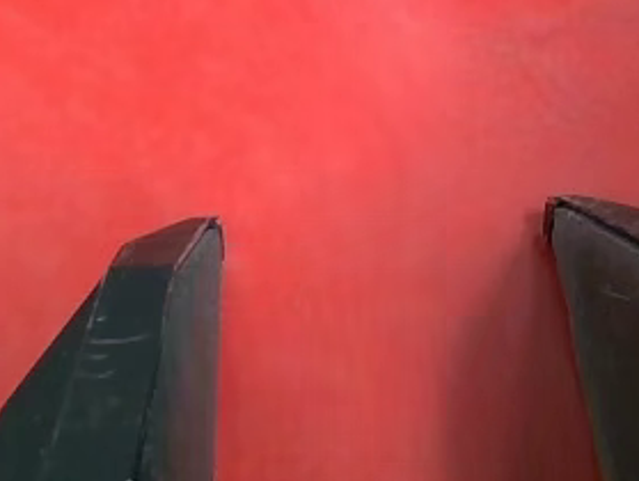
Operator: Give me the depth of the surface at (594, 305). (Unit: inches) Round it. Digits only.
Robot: 4
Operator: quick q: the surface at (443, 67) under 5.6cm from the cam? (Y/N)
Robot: N.
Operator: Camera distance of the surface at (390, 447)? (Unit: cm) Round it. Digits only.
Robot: 10
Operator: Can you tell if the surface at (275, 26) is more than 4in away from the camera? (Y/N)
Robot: Y.
